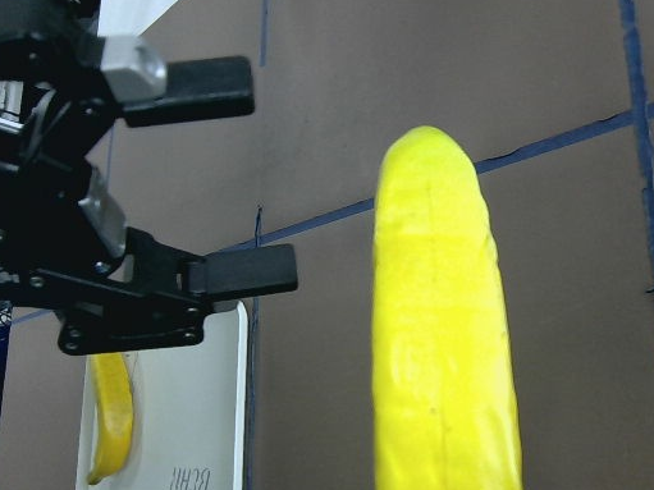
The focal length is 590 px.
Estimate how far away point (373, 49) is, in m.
0.55
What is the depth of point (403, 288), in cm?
12.5
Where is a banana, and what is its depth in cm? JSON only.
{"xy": [447, 438], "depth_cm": 11.5}
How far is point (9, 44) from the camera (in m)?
0.18
